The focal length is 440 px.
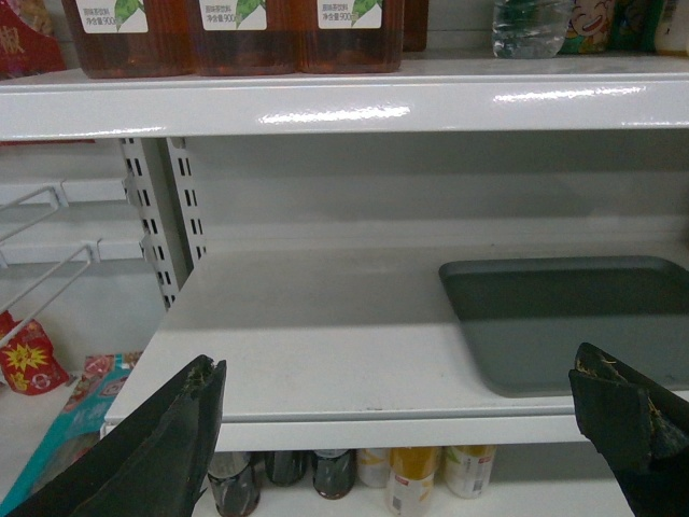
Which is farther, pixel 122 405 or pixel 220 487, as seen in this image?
pixel 220 487

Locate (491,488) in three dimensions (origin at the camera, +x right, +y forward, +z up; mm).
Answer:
(194, 625, -323)

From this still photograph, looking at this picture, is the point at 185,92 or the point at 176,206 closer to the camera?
the point at 185,92

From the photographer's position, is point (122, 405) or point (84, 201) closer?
point (122, 405)

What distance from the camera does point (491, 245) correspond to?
2.268ft

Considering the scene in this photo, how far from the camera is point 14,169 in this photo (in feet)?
1.94

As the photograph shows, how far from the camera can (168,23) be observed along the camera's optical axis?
0.26 meters

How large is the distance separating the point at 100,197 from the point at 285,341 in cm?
36.5

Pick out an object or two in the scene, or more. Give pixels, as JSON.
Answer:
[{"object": "tray", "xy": [572, 319]}]

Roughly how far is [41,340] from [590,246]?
2.988 ft

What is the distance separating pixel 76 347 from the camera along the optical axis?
0.75 metres

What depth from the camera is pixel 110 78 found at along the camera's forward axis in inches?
10.67

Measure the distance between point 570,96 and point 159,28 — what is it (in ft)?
0.80

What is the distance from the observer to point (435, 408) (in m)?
0.40

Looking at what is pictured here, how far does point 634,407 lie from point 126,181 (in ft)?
2.23

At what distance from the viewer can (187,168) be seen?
0.63 m

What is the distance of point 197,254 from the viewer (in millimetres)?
690

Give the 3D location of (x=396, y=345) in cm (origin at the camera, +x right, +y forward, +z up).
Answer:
(4.4, 48.3, -8.8)
